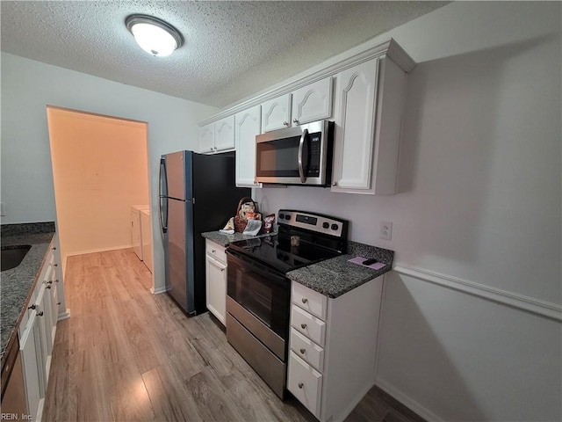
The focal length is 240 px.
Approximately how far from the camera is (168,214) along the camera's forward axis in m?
2.64

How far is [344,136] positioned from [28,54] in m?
2.56

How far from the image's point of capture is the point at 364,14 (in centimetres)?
140

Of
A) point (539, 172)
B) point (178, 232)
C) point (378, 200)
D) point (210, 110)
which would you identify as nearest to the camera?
point (539, 172)

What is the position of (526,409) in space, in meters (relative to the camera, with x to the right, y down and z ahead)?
(1.19, 0.96, 1.15)

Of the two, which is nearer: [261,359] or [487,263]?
[487,263]

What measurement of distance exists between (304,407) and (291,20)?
241 centimetres

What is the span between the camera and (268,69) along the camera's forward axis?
2117 mm

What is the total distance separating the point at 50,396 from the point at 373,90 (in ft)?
8.77

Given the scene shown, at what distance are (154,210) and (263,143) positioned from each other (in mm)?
1723

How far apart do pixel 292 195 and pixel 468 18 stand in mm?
1583

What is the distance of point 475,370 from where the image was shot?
1.28 m

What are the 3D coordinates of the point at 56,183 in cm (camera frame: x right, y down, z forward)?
(-371, -46, 393)

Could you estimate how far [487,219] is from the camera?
121cm

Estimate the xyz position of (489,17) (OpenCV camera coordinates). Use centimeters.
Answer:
(103, -96, 118)

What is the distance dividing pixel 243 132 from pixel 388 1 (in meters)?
1.36

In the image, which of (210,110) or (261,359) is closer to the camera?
(261,359)

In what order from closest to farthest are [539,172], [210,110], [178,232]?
[539,172], [178,232], [210,110]

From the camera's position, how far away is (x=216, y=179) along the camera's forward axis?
2.40 m

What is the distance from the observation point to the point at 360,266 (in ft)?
4.96

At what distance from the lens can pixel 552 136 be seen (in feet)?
3.40

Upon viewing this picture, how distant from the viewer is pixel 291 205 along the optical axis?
7.44 ft

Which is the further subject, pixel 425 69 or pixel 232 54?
pixel 232 54
